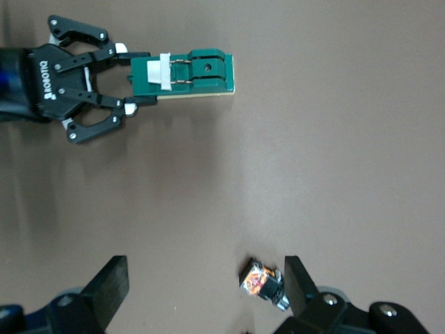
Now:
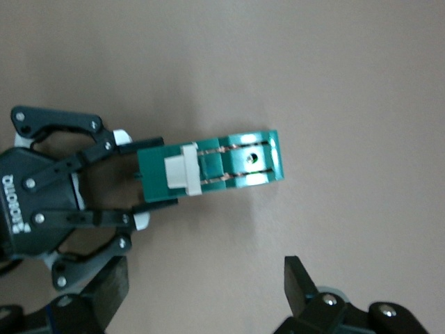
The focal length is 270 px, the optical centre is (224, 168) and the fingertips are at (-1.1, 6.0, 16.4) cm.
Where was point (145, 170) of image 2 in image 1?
[135, 72]
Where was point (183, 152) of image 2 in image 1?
[160, 57]
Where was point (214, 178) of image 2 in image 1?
[181, 81]
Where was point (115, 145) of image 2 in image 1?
[115, 53]
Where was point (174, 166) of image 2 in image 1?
[153, 67]
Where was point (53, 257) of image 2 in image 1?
[68, 121]
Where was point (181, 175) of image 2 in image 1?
[157, 74]
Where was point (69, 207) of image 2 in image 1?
[81, 87]
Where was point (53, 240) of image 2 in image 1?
[69, 108]
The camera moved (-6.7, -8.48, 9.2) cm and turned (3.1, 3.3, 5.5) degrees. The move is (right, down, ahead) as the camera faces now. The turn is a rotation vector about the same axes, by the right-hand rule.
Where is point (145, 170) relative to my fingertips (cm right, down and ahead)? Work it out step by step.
Match in image 1: (135, 72)
Lens distortion: small
Without the rotation = (135, 72) rotated by (-3.1, -3.3, -5.5) degrees = (111, 96)
Parallax in y = 96 - 170 = -74 px
Pixels from centre = 96 - 168 = -72 px
Depth = (focal length * move down - pixels from centre * move ahead) / parallax = (270 * (-8.48) - (-72) * 9.2) / (-74) = (-2289.6 - (-662.4)) / (-74) = -1627.2 / (-74) = 22.0 cm
Right of the camera = (x - centre x) * depth / focal length = (145 - 224) * 22.0 / 270 = -6.4 cm
Down from the camera = (y - centre y) * depth / focal length = (170 - 168) * 22.0 / 270 = 0.2 cm
From the fingertips = (right, down, depth) - fingertips = (-6.4, 0.2, 22.0) - (-1.1, 6.0, 16.4) = (-5.3, -5.8, 5.6) cm
Between the fingers? no
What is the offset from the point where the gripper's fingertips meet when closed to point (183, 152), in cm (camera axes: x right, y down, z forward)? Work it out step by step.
Match in image 1: (160, 57)
Lens distortion: small
Without the rotation = (160, 57) rotated by (-3.1, -3.3, -5.5) degrees = (135, 79)
Parallax in y = 79 - 152 = -73 px
Pixels from centre = 79 - 168 = -89 px
Depth = (focal length * move down - pixels from centre * move ahead) / parallax = (270 * (-8.48) - (-89) * 9.2) / (-73) = (-2289.6 - (-818.8)) / (-73) = -1470.8 / (-73) = 20.1 cm
Right of the camera = (x - centre x) * depth / focal length = (183 - 224) * 20.1 / 270 = -3.1 cm
Down from the camera = (y - centre y) * depth / focal length = (152 - 168) * 20.1 / 270 = -1.2 cm
From the fingertips = (right, down, depth) - fingertips = (-3.1, -1.2, 20.1) - (-1.1, 6.0, 16.4) = (-2.0, -7.2, 3.7) cm
Between the fingers? no
